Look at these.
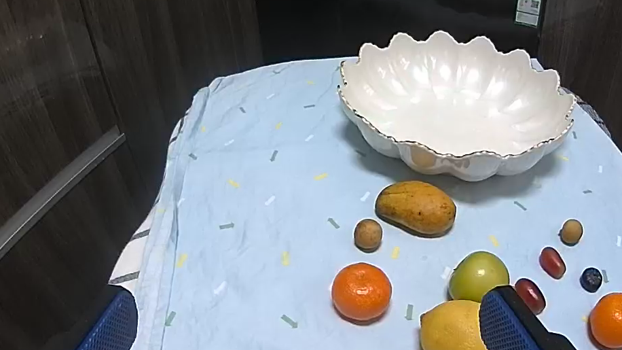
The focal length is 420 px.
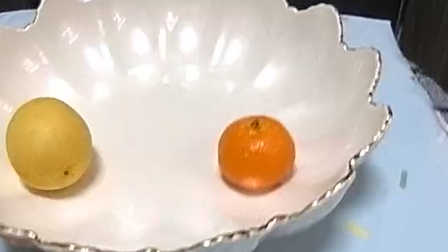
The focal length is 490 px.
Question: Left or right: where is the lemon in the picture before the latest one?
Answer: Right.

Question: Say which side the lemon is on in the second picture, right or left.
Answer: Left.

